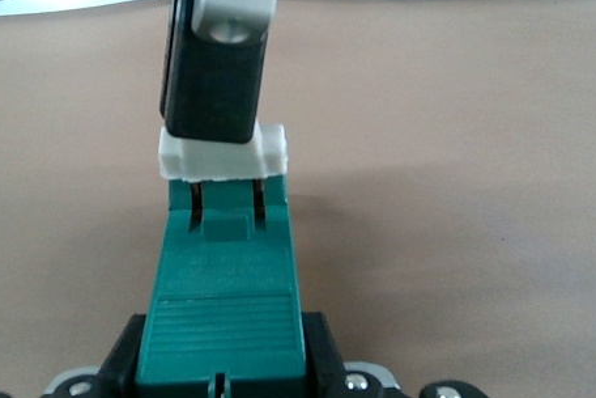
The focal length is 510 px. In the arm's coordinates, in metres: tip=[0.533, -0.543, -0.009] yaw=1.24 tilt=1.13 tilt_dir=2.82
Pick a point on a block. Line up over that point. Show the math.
Block: at (225, 274)
Spot straight below the gripper: (229, 340)
Error right in the image ≈ 0.001 m
Error up in the image ≈ -0.003 m
Image right, in the arm's axes = (cos(yaw), sin(yaw)) = (cos(1.24), sin(1.24)) = (0.325, 0.946)
Image up, in the arm's axes = (-sin(yaw), cos(yaw)) = (-0.946, 0.325)
Move = error right × image right + error up × image up = 0.001 × (0.325, 0.946) + (-0.003) × (-0.946, 0.325) = (0.003, 0.000) m
Goal = tip + move = (0.533, -0.543) + (0.003, 0.000) = (0.536, -0.543) m
Distance to move = √(0.003² + 0.000²) = 0.003 m
Lined up before the move (within 0.02 m)? 0.003 < 0.02, so yes
